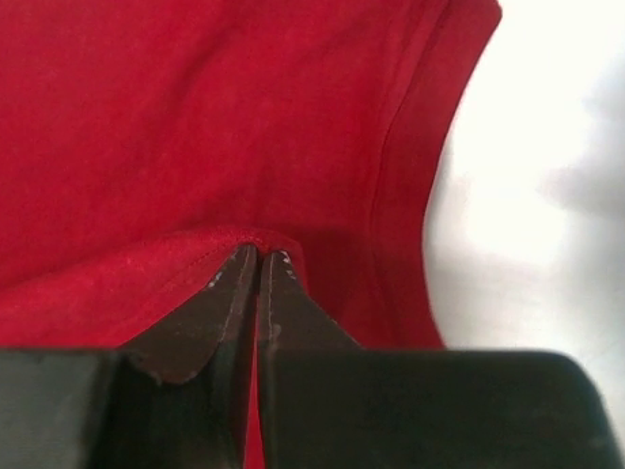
Q: Assess if the spot at (155, 419) is at a larger distance from the camera than the spot at (529, 275).
A: nope
Q: i need the depth for the spot at (75, 366)
A: That's 3.4 cm.
Q: Which one is more distant from the lens: the spot at (546, 38) or the spot at (34, 67)?
A: The spot at (34, 67) lies farther out.
